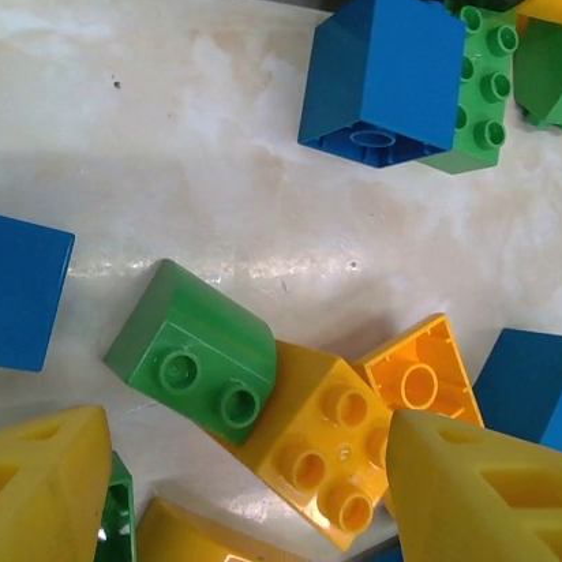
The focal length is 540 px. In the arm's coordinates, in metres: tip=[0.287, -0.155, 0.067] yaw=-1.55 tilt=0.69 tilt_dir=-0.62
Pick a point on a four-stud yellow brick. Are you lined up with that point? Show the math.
Four-stud yellow brick: at (315, 439)
Going straight down, the gripper lands at: (197, 405)
Error right in the image ≈ 0.025 m
Error up in the image ≈ -0.009 m
Image right, in the arm's axes = (cos(yaw), sin(yaw)) = (cos(-1.55), sin(-1.55)) = (0.021, -1.000)
Image up, in the arm's axes = (-sin(yaw), cos(yaw)) = (1.000, 0.021)
Move = error right · image right + error up · image up = 0.025 · (0.021, -1.000) + (-0.009) · (1.000, 0.021) = (-0.008, -0.025) m
New position = tip + move = (0.287, -0.155) + (-0.008, -0.025) = (0.279, -0.180) m
Length of the move = √((-0.008)² + (-0.025)²) = 0.026 m
Lined up (within 0.02 m)? 0.026 ≥ 0.02, so no
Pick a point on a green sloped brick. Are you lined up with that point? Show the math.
Green sloped brick: at (190, 351)
Going straight down, the gripper lands at: (197, 405)
Error right in the image ≈ -0.002 m
Error up in the image ≈ 0.011 m
Image right, in the arm's axes = (cos(yaw), sin(yaw)) = (cos(-1.55), sin(-1.55)) = (0.021, -1.000)
Image up, in the arm's axes = (-sin(yaw), cos(yaw)) = (1.000, 0.021)
Move = error right · image right + error up · image up = -0.002 · (0.021, -1.000) + 0.011 · (1.000, 0.021) = (0.011, 0.002) m
New position = tip + move = (0.287, -0.155) + (0.011, 0.002) = (0.298, -0.153) m
Length of the move = √(0.011² + 0.002²) = 0.011 m
Lined up (within 0.02 m)? 0.011 < 0.02, so yes
